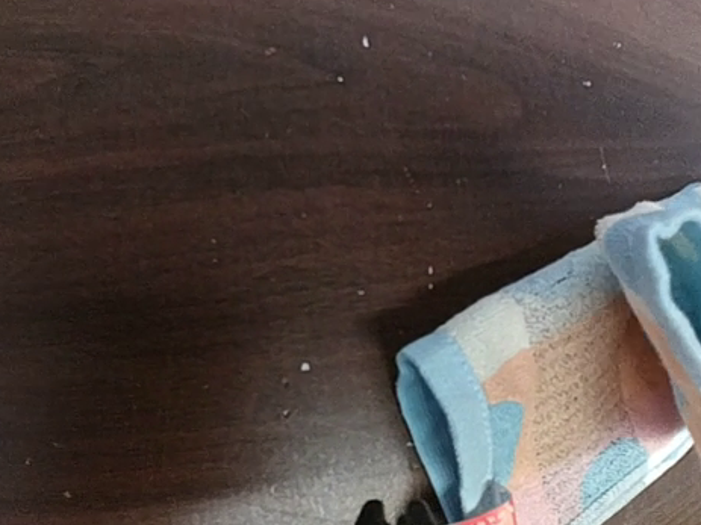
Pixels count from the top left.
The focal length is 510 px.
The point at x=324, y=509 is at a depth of 0.163 m.
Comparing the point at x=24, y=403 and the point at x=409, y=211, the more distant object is the point at x=409, y=211.
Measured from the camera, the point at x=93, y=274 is 0.149 m away.
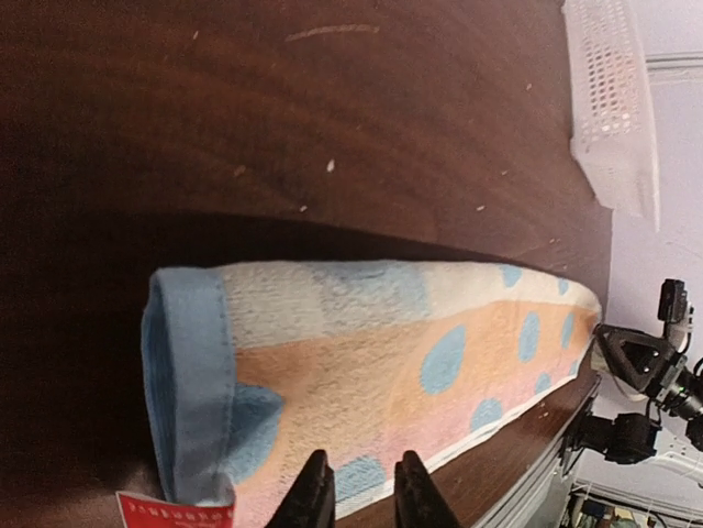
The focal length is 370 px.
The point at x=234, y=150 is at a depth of 0.113 m.
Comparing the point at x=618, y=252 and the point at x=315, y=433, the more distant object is the point at x=618, y=252.
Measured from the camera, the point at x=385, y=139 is 0.161 m away.
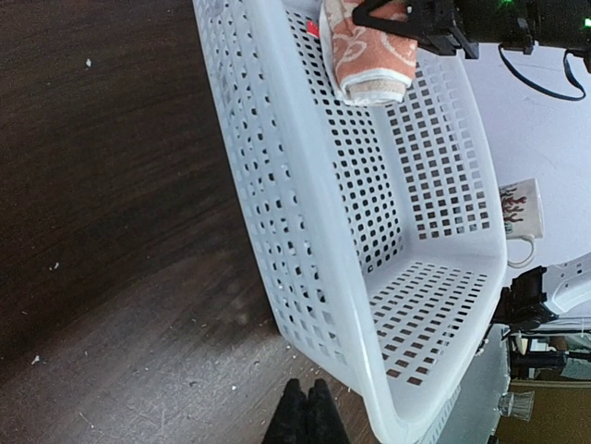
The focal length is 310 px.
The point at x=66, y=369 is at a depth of 0.111 m.
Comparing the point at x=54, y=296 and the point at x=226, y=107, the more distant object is the point at x=226, y=107.
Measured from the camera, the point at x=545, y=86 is 0.395 m away.
